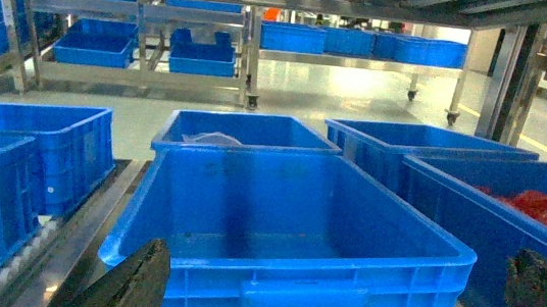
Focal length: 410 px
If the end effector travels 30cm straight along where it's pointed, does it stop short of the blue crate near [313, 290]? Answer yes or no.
No.
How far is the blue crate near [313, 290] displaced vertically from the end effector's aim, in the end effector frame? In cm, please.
down 16.6
